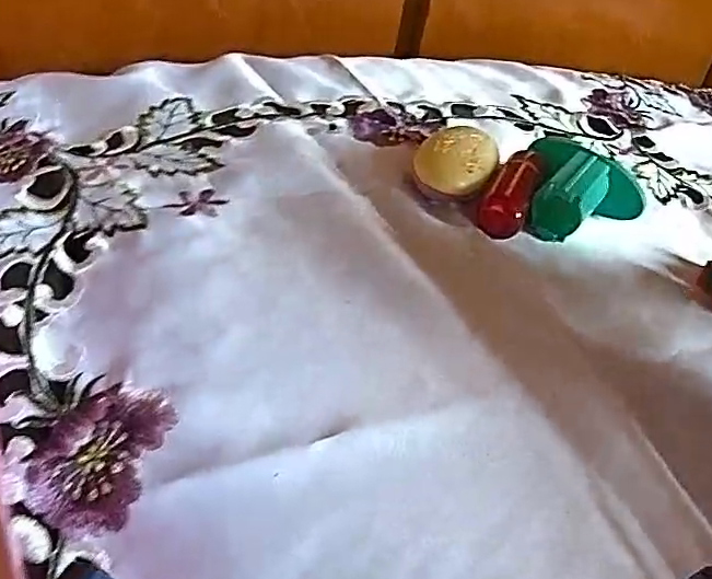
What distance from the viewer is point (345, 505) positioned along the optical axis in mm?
207

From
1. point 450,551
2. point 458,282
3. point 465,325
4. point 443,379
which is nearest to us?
point 450,551

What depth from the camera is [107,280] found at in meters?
0.274

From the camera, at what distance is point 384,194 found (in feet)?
1.151

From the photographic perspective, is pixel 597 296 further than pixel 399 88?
No

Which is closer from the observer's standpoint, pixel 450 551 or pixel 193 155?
pixel 450 551

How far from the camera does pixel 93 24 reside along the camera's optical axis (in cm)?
45.5

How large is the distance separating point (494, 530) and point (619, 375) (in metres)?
0.106

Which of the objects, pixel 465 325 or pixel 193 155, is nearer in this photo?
pixel 465 325

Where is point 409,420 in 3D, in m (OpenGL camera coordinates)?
(0.019, -0.047, -0.238)

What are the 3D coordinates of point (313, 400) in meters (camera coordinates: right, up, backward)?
(-0.015, -0.040, -0.240)

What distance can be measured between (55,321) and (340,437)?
0.127 m

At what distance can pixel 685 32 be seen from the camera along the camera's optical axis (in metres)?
0.632

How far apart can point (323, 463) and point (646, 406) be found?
0.143 metres

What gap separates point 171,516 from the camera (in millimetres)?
196

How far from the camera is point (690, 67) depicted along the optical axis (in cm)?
66.8

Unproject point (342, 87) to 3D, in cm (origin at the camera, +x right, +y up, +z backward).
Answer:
(-1.0, 13.8, -44.4)

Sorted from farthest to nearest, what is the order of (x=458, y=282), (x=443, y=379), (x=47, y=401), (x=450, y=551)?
1. (x=458, y=282)
2. (x=443, y=379)
3. (x=47, y=401)
4. (x=450, y=551)

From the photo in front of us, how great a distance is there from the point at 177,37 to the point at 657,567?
18.80 inches

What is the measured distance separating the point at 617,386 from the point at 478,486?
0.295 ft

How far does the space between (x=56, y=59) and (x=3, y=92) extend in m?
0.081

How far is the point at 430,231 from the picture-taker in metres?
0.331

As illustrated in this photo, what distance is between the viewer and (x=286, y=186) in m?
0.339
